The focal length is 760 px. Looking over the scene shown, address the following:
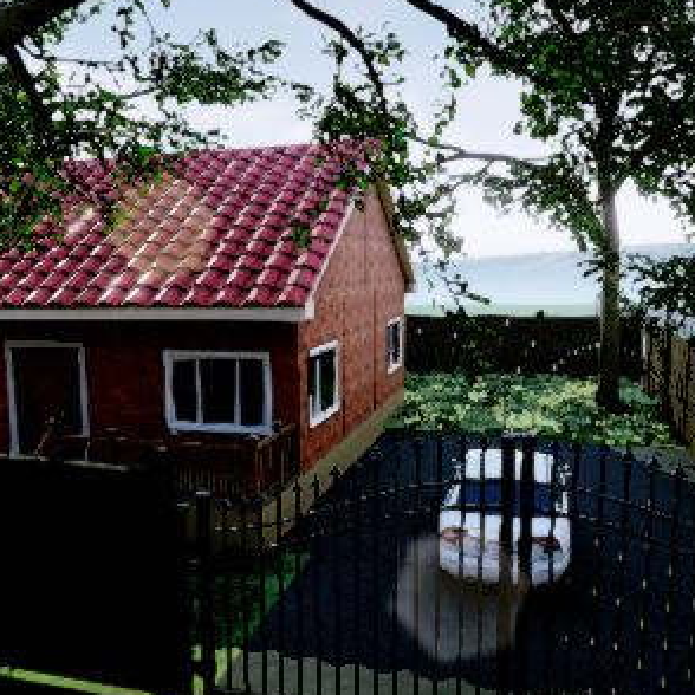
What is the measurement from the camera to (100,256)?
46.2 feet

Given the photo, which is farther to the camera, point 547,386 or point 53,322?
point 547,386

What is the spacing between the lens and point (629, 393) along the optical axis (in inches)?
954

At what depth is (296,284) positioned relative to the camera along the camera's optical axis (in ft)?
40.2

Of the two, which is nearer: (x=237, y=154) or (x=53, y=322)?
(x=53, y=322)

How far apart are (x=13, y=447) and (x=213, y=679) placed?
8.63 meters

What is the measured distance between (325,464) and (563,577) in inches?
217

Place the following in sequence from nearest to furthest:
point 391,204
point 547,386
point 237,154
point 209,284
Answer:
point 209,284
point 237,154
point 391,204
point 547,386

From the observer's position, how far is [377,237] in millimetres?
18425

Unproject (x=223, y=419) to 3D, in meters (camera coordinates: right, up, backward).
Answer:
(-2.22, -1.31, -13.13)

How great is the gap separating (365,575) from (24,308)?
763cm

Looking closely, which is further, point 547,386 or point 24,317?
point 547,386

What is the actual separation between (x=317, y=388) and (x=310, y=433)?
0.89 m

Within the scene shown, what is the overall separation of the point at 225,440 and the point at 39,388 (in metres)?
3.96

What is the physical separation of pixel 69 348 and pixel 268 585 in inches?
249

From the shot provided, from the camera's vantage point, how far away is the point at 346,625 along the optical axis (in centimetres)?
907

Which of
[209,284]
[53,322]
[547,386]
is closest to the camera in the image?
[209,284]

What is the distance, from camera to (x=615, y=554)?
11381 millimetres

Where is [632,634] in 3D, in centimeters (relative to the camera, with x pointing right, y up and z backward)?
(329, -338, -895)

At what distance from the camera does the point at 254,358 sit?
12832 mm

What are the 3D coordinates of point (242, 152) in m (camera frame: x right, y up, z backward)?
(-2.47, 4.40, -17.43)

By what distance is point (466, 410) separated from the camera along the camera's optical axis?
2152 cm

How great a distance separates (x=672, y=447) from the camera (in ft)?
59.4
